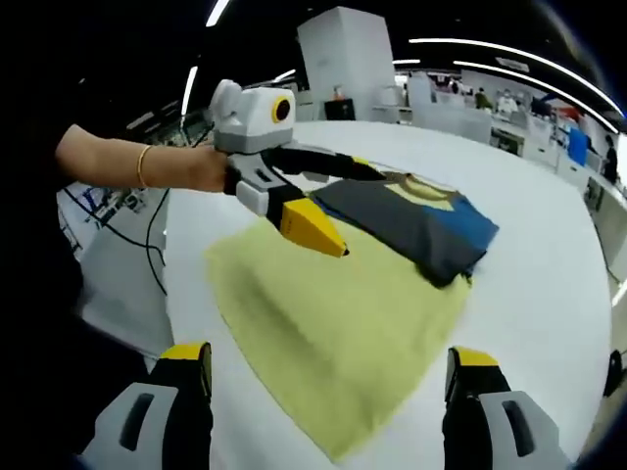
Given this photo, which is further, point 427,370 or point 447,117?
point 447,117

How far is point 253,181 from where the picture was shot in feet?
0.459

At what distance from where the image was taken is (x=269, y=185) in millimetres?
140

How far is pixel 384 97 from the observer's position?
2038mm

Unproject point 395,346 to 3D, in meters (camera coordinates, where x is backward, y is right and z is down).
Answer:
(-0.174, 0.066, 0.089)

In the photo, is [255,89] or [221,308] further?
[221,308]

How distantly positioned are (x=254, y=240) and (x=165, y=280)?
0.682ft

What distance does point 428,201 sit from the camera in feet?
1.108

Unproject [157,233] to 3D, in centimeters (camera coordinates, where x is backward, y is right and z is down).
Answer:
(-44.3, -47.0, -5.1)

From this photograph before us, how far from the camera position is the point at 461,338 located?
16.1cm

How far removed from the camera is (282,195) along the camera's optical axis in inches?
5.36

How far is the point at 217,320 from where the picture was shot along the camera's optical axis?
228 millimetres

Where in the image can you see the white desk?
[548, 294]

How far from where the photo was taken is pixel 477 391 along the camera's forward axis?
0.051 meters

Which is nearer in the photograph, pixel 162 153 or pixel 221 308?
pixel 162 153

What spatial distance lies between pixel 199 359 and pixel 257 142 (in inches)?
6.67

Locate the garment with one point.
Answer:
[344, 313]

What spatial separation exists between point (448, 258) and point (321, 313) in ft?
0.538

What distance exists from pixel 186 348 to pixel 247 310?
159mm
